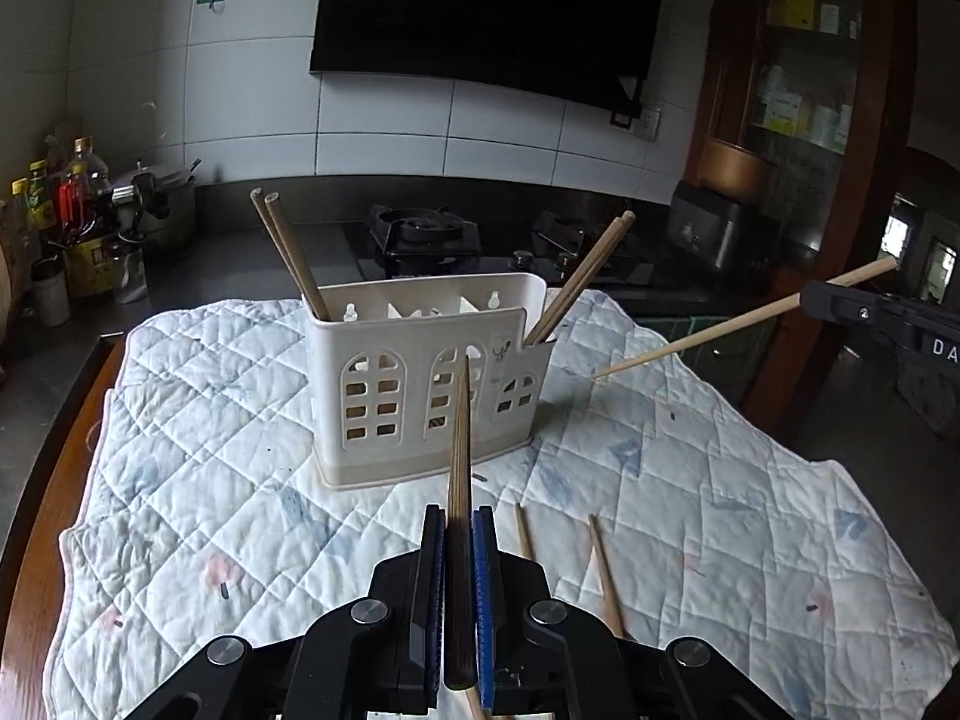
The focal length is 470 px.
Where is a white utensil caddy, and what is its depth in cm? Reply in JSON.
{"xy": [381, 366], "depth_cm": 30.9}
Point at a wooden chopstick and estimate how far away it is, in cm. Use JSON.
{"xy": [607, 247], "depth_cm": 26.9}
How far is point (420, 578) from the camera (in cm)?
8.9
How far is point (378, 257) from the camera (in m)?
0.889
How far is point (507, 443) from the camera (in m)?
0.417
